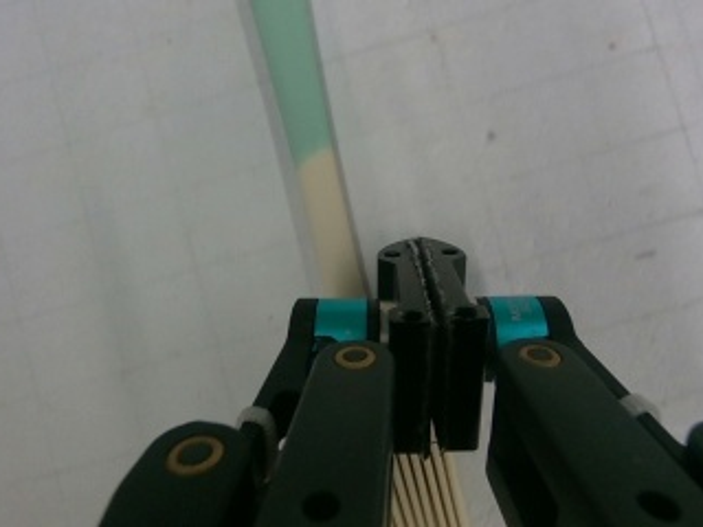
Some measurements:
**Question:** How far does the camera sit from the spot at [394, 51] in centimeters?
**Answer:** 11.3 cm

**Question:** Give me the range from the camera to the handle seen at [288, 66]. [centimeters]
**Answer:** 11.6 cm

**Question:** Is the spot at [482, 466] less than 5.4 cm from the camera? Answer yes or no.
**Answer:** no

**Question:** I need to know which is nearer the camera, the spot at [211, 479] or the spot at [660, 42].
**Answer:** the spot at [211, 479]

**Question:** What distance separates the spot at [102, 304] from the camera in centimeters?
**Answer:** 12.0 cm

